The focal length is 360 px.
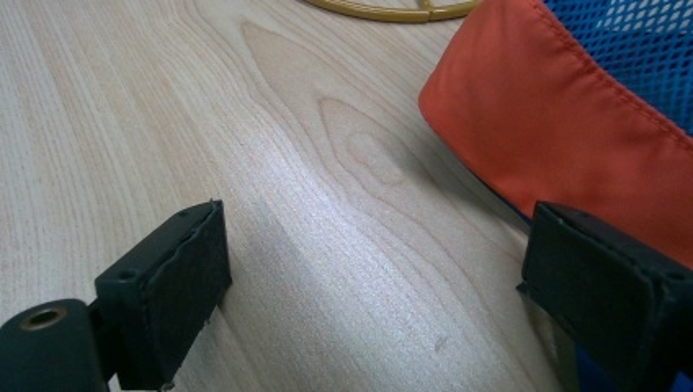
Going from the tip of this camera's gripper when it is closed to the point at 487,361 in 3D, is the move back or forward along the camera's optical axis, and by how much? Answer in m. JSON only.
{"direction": "back", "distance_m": 0.022}

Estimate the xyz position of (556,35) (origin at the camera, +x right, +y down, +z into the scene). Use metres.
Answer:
(0.050, -0.038, 0.082)

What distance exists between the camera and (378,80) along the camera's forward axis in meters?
0.137

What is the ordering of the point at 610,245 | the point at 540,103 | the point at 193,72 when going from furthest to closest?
the point at 193,72, the point at 540,103, the point at 610,245

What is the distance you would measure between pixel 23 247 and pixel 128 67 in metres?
0.077

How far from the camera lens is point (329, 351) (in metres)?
0.092

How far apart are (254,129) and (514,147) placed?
3.33 inches

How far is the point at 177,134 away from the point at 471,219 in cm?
10.4

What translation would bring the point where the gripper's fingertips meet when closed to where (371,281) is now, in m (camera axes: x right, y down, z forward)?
(-0.001, 0.016, -0.012)

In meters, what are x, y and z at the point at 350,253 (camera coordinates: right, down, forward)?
(0.002, 0.017, 0.104)

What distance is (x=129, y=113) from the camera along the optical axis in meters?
0.130

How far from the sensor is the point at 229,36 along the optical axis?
15.0 cm

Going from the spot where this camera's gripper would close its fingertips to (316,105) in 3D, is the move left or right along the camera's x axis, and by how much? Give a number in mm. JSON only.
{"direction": "left", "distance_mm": 20}

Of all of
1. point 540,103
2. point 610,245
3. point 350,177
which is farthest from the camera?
point 350,177

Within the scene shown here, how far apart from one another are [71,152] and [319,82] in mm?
91

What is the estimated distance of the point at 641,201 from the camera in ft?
0.271

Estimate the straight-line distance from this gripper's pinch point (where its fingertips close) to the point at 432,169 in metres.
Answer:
0.027

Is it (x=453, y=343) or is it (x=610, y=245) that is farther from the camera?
(x=453, y=343)

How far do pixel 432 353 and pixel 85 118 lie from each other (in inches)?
5.59

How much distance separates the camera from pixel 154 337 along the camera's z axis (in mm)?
61

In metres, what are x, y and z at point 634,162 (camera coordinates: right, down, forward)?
(0.068, -0.008, 0.083)

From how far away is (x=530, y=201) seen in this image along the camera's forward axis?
10.1cm

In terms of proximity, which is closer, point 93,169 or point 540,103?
point 540,103

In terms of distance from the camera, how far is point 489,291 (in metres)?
0.099

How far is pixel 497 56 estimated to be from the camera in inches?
3.48

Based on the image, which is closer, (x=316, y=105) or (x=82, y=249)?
(x=82, y=249)

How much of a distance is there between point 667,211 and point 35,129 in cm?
19.3
